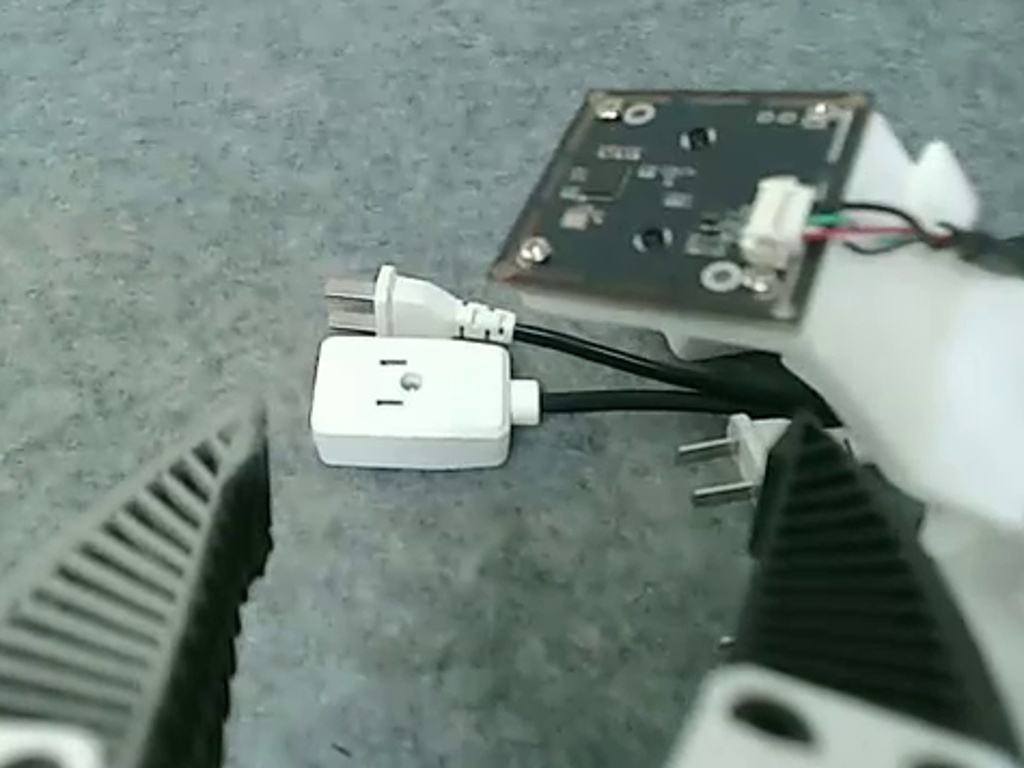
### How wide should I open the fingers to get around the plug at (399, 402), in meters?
about 0.033 meters

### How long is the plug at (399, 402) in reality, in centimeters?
about 5.6 centimeters

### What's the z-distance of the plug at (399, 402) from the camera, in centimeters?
about 24.3 centimeters

